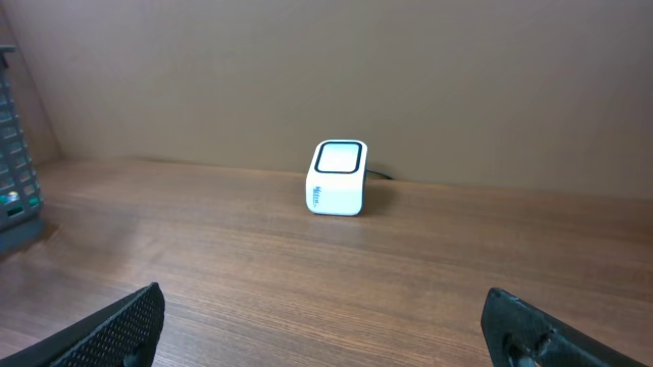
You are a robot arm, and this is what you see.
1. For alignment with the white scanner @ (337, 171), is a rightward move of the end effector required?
Yep.
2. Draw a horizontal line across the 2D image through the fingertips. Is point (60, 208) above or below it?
Above.
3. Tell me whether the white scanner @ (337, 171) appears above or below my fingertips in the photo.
Above.
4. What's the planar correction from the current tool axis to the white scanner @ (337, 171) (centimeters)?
right 1.9; down 13.1
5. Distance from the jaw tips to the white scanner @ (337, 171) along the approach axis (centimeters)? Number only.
41.3
